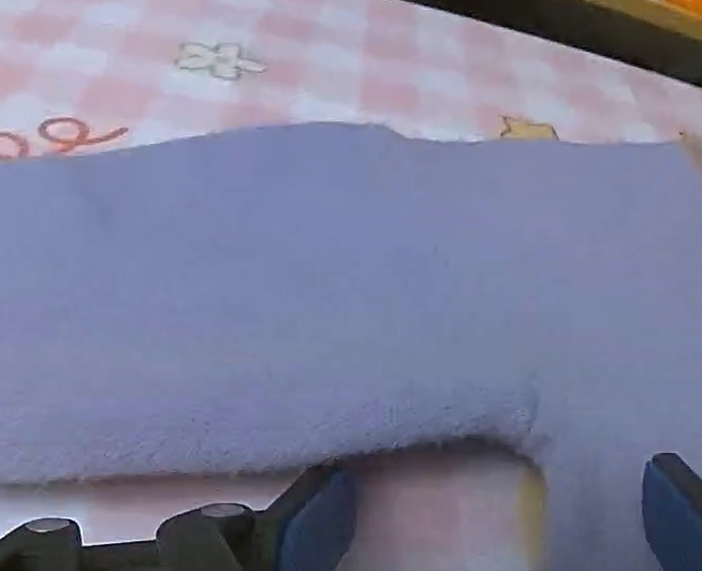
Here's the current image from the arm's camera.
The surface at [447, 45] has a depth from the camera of 40 cm.
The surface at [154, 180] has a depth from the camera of 20 cm.
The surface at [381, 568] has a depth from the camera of 15 cm.
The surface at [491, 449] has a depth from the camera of 17 cm.
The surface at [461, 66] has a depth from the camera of 39 cm.
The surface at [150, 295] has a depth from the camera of 17 cm.
